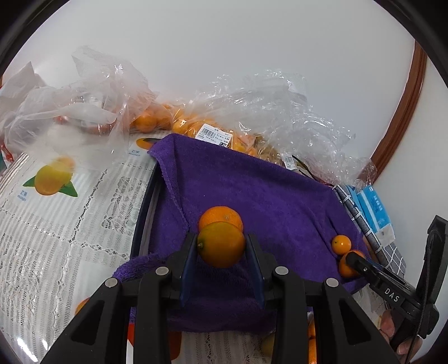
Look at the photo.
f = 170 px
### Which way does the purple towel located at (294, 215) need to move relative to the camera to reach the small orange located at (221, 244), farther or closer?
closer

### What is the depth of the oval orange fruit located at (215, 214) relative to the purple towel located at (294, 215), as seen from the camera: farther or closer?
closer

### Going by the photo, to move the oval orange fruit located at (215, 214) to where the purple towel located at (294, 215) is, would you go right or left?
right

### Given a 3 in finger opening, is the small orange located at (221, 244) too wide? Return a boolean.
false

